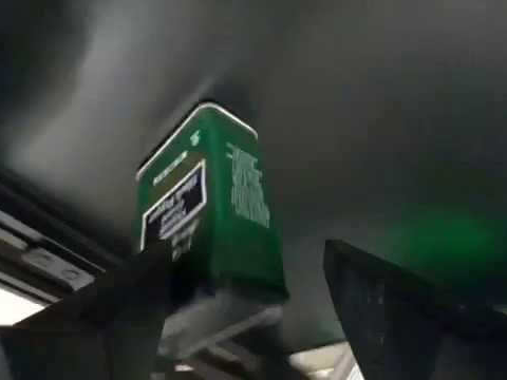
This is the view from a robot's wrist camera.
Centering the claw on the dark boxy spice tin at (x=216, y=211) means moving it 1.1 cm left and 1.5 cm up.
